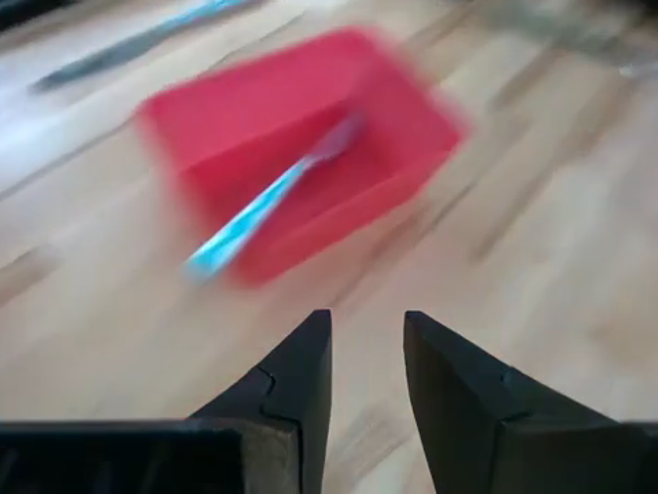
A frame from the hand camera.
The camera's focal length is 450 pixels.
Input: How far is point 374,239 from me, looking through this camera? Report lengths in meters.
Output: 0.326 meters
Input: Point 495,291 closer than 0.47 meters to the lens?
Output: yes
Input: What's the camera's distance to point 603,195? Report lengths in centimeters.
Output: 38.3 centimeters
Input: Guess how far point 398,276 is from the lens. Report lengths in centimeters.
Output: 31.5 centimeters
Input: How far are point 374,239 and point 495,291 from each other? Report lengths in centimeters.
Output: 9.5 centimeters
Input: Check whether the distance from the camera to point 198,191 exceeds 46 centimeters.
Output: no
